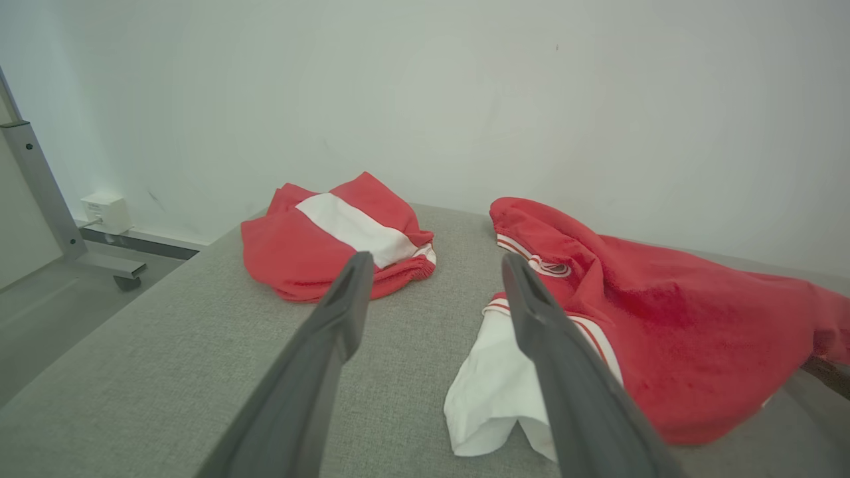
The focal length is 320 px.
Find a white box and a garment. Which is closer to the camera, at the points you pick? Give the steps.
White box: pixel (104, 204), depth ≈ 78.8 cm
Garment: pixel (317, 228), depth ≈ 32.2 cm
Comparison: 32.2 < 78.8
Closer to the camera: garment
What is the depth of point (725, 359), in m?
0.223
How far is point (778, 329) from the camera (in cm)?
21.0
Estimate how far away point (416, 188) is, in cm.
68.1
